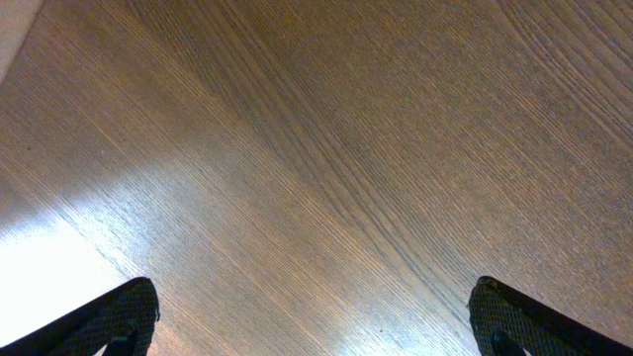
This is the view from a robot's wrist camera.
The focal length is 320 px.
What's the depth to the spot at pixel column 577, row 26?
That's 7.7 in.

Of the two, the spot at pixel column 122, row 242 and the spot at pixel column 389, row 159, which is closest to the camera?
The spot at pixel column 389, row 159 sits closer.

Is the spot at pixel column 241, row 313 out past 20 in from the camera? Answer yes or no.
no

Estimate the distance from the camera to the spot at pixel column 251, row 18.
9.0 in or so.

